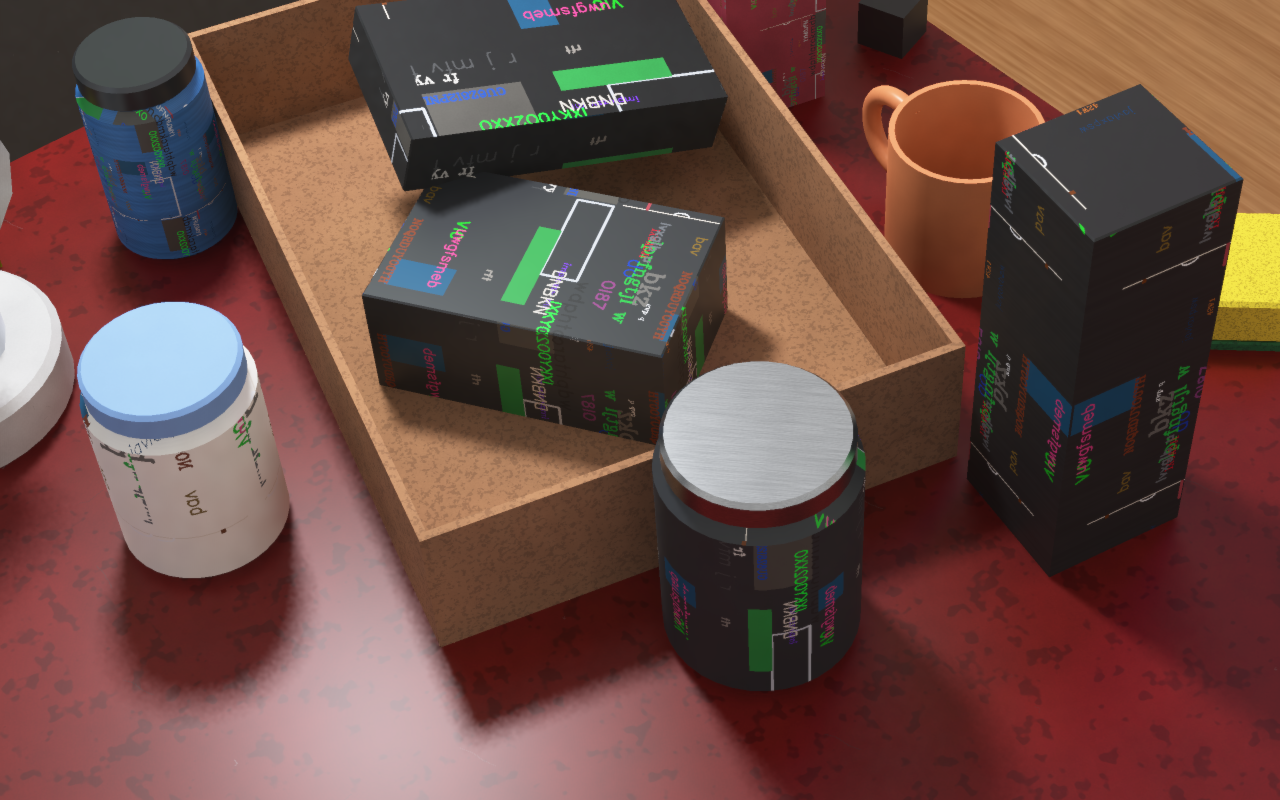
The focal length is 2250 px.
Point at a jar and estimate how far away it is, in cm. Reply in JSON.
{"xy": [154, 137], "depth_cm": 111.4}
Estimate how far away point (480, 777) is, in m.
0.955
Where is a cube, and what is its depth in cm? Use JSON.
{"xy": [891, 24], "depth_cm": 124.9}
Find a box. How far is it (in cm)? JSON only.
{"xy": [1096, 323], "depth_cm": 89.4}
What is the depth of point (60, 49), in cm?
165.0
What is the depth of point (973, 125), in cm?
114.4
